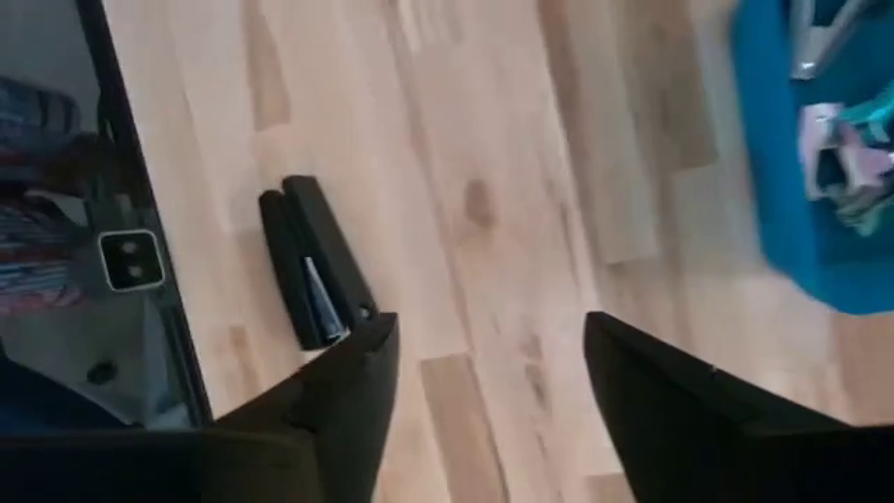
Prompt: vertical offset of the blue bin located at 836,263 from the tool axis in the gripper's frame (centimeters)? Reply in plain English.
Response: For the arm to point straight at the blue bin located at 836,263, its up/down shift in the gripper's own frame is 4.6 centimeters down.

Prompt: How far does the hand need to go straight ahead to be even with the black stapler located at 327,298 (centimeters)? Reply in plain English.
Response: The fingertips would come level with the black stapler located at 327,298 after a forward move of 18.1 centimeters.

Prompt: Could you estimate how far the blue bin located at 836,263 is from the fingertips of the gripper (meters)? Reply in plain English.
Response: The blue bin located at 836,263 sits 0.273 meters from the gripper's fingertips.

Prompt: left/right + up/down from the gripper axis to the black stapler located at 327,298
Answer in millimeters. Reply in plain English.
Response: In the gripper frame, pointing the fingers straight at the black stapler located at 327,298 calls for a shift of 98 millimeters to the left and 82 millimeters down.

